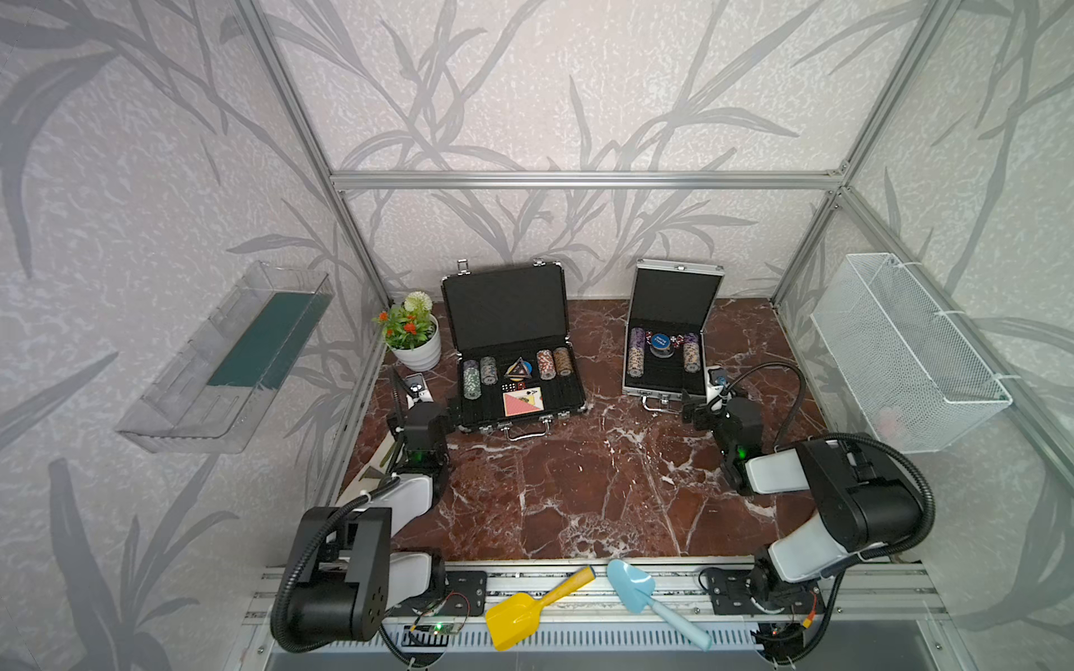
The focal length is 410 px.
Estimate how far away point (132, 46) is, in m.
0.539
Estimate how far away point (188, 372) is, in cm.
62.4
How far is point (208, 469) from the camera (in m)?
0.665
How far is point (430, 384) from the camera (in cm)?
104.5
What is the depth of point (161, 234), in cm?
58.1
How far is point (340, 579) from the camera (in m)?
0.435
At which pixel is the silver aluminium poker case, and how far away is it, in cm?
(669, 310), 106.6 cm
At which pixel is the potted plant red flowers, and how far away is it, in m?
(410, 326), 0.963 m
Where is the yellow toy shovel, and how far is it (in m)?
(513, 619), 0.720 m
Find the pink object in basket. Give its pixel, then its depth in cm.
(885, 418), 75.3 cm
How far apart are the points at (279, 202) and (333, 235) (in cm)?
18.9
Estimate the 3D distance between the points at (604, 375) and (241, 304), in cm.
76.9
